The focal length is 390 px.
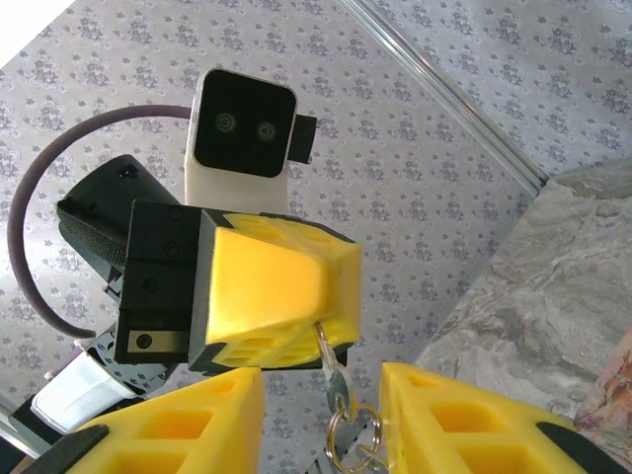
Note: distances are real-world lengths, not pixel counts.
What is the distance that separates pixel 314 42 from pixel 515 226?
56.6 centimetres

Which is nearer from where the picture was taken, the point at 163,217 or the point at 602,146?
the point at 163,217

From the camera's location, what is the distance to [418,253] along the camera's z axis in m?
0.829

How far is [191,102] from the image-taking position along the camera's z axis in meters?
0.754

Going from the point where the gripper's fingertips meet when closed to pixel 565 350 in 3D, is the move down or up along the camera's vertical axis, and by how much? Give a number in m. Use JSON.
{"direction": "down", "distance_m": 0.107}

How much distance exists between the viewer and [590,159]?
73.7 centimetres

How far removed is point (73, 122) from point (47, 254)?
247 millimetres

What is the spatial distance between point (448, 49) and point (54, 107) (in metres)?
0.761

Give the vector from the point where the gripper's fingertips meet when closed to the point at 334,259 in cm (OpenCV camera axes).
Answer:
(0.4, -3.0, 1.1)

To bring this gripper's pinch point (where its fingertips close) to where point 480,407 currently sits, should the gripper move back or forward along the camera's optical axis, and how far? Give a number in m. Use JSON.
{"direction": "back", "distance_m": 0.023}

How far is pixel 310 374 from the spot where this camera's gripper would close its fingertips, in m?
0.726

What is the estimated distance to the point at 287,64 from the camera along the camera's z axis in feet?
2.601

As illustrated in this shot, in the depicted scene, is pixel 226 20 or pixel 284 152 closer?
pixel 284 152

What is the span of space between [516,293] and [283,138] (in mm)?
590

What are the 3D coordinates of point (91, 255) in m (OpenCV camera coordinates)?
(-0.145, 0.011, 0.245)

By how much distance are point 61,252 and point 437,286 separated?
0.746 meters

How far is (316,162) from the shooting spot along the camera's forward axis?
2.610 ft

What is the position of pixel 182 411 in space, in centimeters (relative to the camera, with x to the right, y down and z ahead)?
(-2.5, 3.3, 7.2)

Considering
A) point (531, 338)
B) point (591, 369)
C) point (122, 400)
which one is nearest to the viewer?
point (122, 400)

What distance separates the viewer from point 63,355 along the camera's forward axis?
0.692 metres

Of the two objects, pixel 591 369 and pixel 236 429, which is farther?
pixel 591 369

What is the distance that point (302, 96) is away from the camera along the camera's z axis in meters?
0.795

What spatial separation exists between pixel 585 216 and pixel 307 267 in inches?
27.35

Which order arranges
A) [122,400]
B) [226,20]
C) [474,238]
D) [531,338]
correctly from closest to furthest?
[122,400]
[531,338]
[226,20]
[474,238]

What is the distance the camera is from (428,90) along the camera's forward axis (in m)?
0.844

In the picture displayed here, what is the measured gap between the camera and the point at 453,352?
664 millimetres

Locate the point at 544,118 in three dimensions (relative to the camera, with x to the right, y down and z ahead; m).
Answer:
(0.437, -0.228, 0.735)
